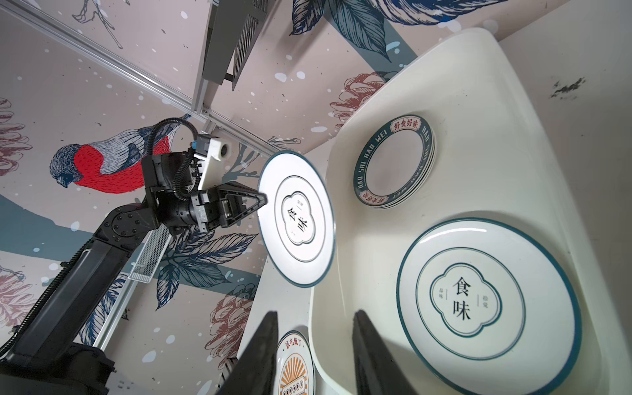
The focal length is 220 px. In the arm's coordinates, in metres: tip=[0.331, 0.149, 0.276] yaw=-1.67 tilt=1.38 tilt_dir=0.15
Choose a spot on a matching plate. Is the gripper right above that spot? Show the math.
Matching plate: at (488, 304)
Going straight down, the gripper lands at: (523, 376)
Offset right in the image ≈ -0.001 m
Offset up in the image ≈ 0.061 m
Image right, in the arm's axes = (cos(yaw), sin(yaw)) = (cos(-1.67), sin(-1.67)) = (-0.099, -0.995)
Image up, in the arm's axes = (-sin(yaw), cos(yaw)) = (0.995, -0.099)
Move = offset right × image right + offset up × image up = -0.001 × (-0.099, -0.995) + 0.061 × (0.995, -0.099) = (0.061, -0.005) m
Goal = tip + move = (0.331, 0.149) + (0.061, -0.005) = (0.392, 0.144) m
Length of the move = √(0.061² + (-0.005)²) = 0.061 m
Lined up (within 0.02 m)? 0.061 ≥ 0.02, so no
